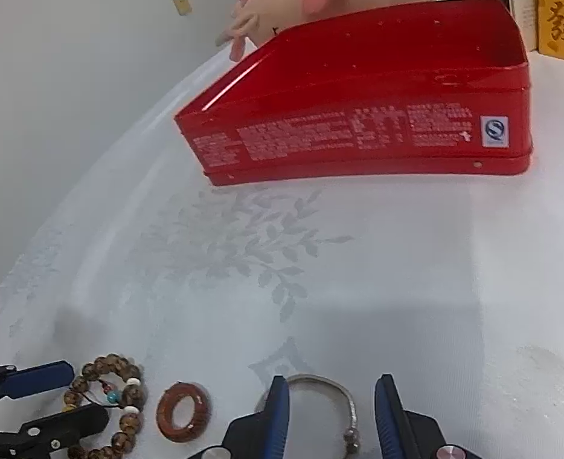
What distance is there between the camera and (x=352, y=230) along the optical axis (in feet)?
0.67

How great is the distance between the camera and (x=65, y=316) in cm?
27.5

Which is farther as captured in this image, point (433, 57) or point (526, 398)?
point (433, 57)

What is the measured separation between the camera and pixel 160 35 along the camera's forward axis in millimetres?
1335

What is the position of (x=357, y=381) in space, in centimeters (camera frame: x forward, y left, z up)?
(13.9, -3.0, -6.1)

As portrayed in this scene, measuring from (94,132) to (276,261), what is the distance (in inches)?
48.29

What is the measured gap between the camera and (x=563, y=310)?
0.12 meters

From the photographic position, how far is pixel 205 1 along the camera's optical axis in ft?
4.85

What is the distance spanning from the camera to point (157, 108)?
2.157 feet

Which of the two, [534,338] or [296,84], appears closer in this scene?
[534,338]

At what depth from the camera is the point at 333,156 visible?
0.779ft

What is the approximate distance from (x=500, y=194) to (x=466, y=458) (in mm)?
159

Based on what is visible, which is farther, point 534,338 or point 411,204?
point 411,204

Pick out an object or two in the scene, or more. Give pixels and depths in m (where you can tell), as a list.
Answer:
- red tin (368, 121): 0.208 m
- silver bangle (326, 429)

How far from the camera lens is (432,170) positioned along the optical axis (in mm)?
211

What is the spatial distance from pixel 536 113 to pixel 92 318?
0.37 m

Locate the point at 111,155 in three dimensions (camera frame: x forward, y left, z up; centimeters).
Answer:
(57.4, 29.0, 13.3)

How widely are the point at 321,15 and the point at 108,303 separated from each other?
40.0cm
